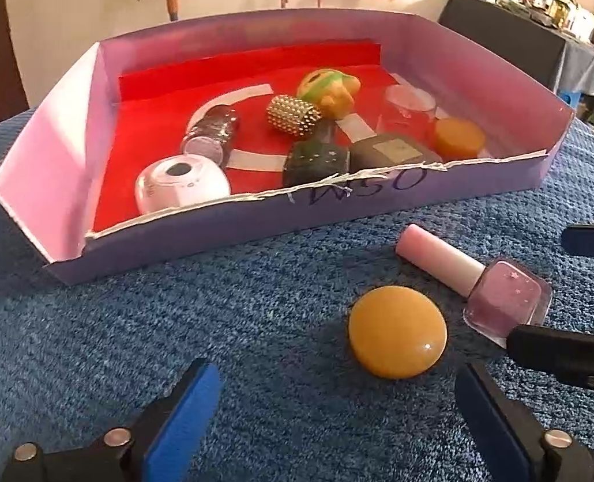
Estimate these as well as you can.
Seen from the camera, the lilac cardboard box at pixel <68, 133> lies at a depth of 7.4 inches.
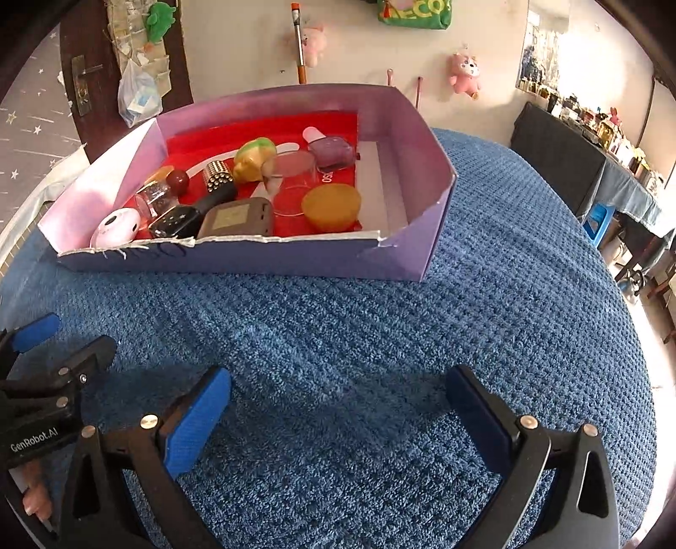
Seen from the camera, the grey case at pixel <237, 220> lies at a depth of 5.7 inches.
